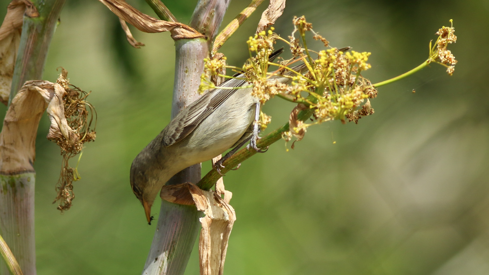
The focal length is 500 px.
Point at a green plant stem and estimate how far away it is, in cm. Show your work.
Position in the image: (247, 153)
Opposite edges: (199, 186), (311, 110)
Apparent size = √((311 − 199)² + (186 − 110)²) = 135 px
Physical size ≈ 6.3 cm
Distance = focal length × physical size / apparent size = 500 × 6.3 / 135 = 23.3 cm
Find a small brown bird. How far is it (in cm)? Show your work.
Position in the image: (196, 137)
Opposite edges: (133, 188), (297, 66)
Apparent size = √((297 − 133)² + (188 − 66)²) = 204 px
Physical size ≈ 11.8 cm
Distance = focal length × physical size / apparent size = 500 × 11.8 / 204 = 28.9 cm
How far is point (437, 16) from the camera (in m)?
0.38
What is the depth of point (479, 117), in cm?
38.6
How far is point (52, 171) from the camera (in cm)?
39.6
